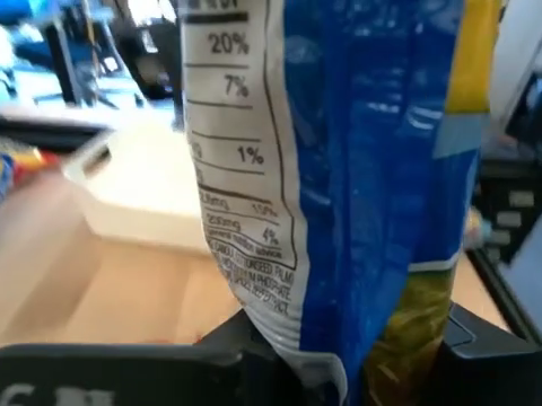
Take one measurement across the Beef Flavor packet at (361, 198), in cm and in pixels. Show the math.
True span ~ 4.5 cm
Edge pixels: (202, 204), (467, 195)
Apparent span = sqrt((467 - 202)**2 + (204 - 195)**2) = 265 px
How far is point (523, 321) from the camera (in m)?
0.377
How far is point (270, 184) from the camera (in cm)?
6.0
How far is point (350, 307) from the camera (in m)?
0.062
